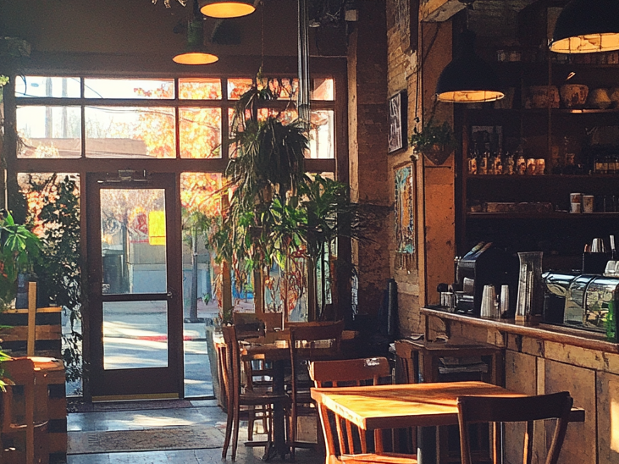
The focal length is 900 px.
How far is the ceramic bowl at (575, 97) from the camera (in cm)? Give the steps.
Edge pixels: (559, 92), (588, 92)
Actual size ~ 24.7 cm
Apparent size = 588 - 559 = 29 px
Distance from the camera = focal length * actual size / apparent size = 900 * 24.7 / 29 = 766.6 cm
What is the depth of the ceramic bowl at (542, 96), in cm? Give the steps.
Edge pixels: (526, 96), (559, 96)
Actual size ~ 28.3 cm
Apparent size = 559 - 526 = 33 px
Distance from the camera = focal length * actual size / apparent size = 900 * 28.3 / 33 = 771.8 cm
